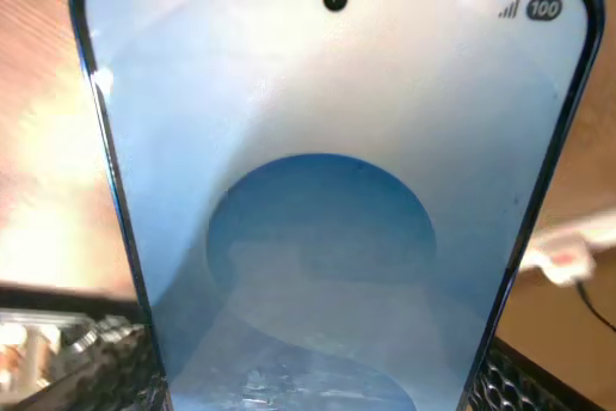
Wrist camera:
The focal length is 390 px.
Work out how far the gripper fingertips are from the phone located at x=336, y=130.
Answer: Around 0.057 m, I'd say.
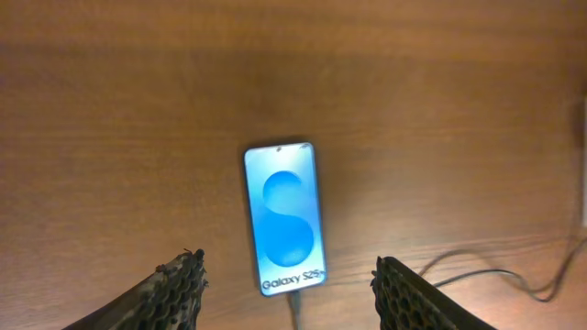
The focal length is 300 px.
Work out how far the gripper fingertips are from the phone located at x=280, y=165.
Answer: Around 0.216 m, I'd say.
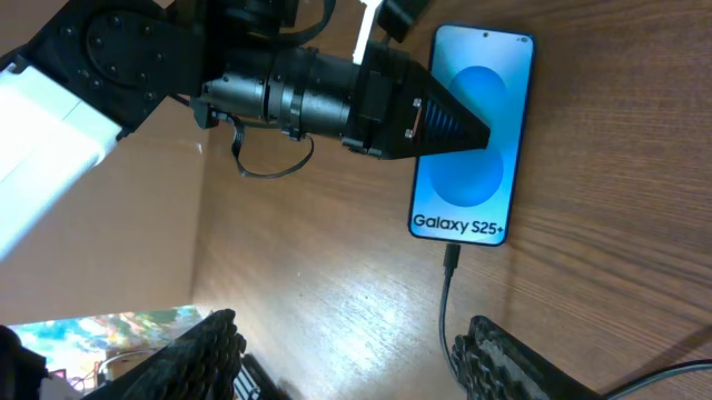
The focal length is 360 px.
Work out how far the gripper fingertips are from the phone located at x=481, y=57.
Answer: Around 0.245 m, I'd say.
